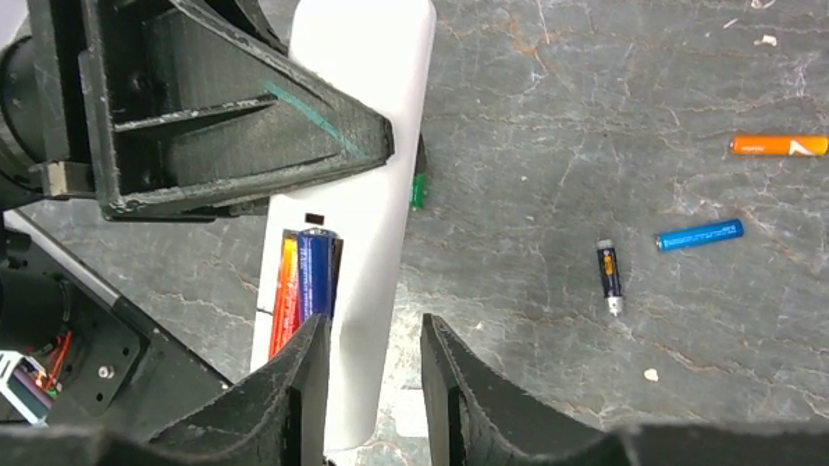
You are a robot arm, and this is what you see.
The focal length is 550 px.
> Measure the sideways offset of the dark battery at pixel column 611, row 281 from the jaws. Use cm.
It's 13.3 cm right.
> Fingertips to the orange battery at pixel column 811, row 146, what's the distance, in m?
Close to 0.277 m.
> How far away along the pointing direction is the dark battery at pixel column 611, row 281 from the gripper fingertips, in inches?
4.0 in from the fingertips.
